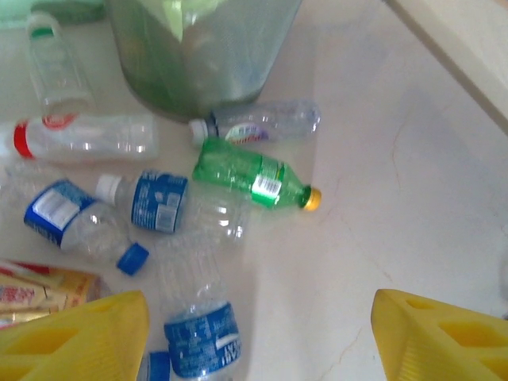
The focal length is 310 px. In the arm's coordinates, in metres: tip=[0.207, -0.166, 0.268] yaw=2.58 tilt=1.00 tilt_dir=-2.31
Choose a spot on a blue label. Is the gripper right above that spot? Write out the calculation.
Blue label: pixel (205, 344)
Going straight down, the gripper lands at: (199, 347)
Gap right in the image ≈ 0.004 m
Gap up in the image ≈ 0.001 m
Image right, in the arm's axes = (cos(yaw), sin(yaw)) = (cos(2.58), sin(2.58)) = (-0.846, 0.533)
Image up, in the arm's axes = (-sin(yaw), cos(yaw)) = (-0.533, -0.846)
Move = gap right × image right + gap up × image up = 0.004 × (-0.846, 0.533) + 0.001 × (-0.533, -0.846) = (-0.004, 0.001) m
Target = tip + move = (0.207, -0.166) + (-0.004, 0.001) = (0.203, -0.165) m
Distance to move = √((-0.004)² + 0.001²) = 0.004 m
Lined up (within 0.02 m)? 0.004 < 0.02, so yes
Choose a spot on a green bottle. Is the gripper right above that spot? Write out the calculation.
Green bottle: pixel (225, 164)
Going straight down, the gripper lands at: (199, 347)
Gap right in the image ≈ 0.013 m
Gap up in the image ≈ 0.186 m
Image right, in the arm's axes = (cos(yaw), sin(yaw)) = (cos(2.58), sin(2.58)) = (-0.846, 0.533)
Image up, in the arm's axes = (-sin(yaw), cos(yaw)) = (-0.533, -0.846)
Move = gap right × image right + gap up × image up = 0.013 × (-0.846, 0.533) + 0.186 × (-0.533, -0.846) = (-0.110, -0.150) m
Target = tip + move = (0.207, -0.166) + (-0.110, -0.150) = (0.097, -0.316) m
Distance to move = √((-0.110)² + (-0.150)²) = 0.186 m
Lined up (within 0.02 m)? 0.186 ≥ 0.02, so no
